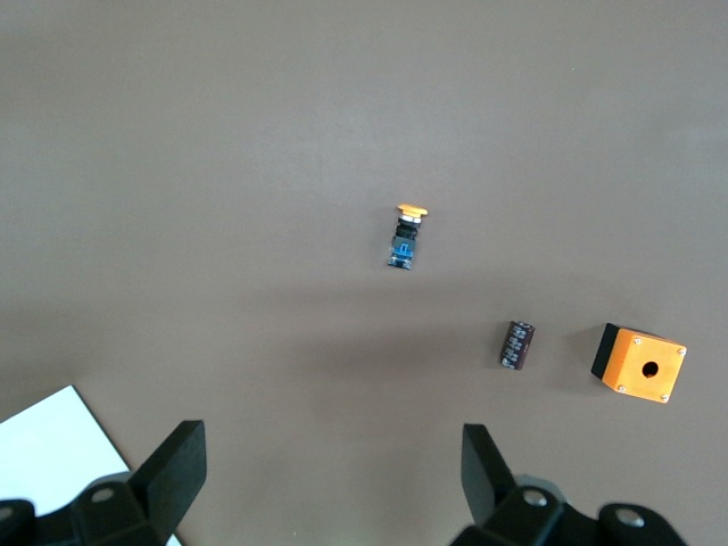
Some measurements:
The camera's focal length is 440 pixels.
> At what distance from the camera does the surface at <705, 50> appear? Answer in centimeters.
55.2 cm.
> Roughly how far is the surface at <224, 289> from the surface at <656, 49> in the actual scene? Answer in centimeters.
64.3 cm.
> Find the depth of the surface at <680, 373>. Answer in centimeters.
61.8 cm.
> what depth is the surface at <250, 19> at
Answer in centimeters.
55.2 cm.
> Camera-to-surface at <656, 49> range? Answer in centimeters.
55.2 cm.
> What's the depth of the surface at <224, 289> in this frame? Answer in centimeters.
60.7 cm.
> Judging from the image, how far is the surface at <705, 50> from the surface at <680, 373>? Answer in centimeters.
42.9 cm.
